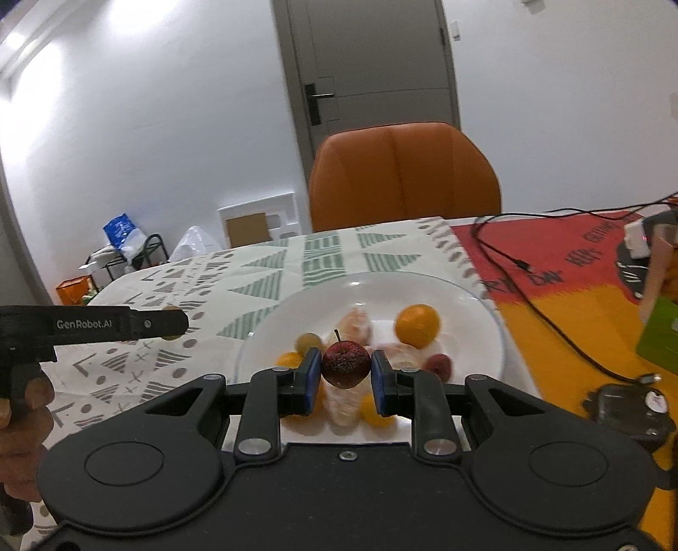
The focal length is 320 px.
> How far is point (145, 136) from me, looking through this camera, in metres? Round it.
About 1.46 metres
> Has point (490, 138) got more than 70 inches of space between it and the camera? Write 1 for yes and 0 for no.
0
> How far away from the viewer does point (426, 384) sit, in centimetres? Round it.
About 9 centimetres
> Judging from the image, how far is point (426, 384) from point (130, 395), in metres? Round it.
About 0.32 metres
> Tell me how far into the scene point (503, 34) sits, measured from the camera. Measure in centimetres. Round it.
About 81 centimetres
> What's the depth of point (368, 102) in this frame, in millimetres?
About 1469 millimetres
